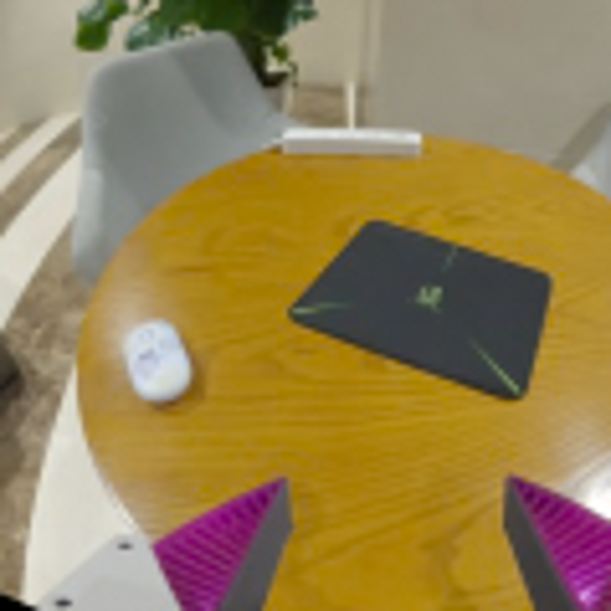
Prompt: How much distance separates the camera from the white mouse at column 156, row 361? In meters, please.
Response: 0.395 metres from the camera.

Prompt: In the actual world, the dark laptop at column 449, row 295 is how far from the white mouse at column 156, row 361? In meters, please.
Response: About 0.307 metres apart.

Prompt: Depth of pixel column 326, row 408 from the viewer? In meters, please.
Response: Approximately 0.380 metres.

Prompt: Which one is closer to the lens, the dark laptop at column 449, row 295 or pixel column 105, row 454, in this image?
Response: Pixel column 105, row 454 is the nearer one.

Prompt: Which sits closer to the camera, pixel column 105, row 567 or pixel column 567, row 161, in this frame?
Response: Pixel column 105, row 567 is nearer.

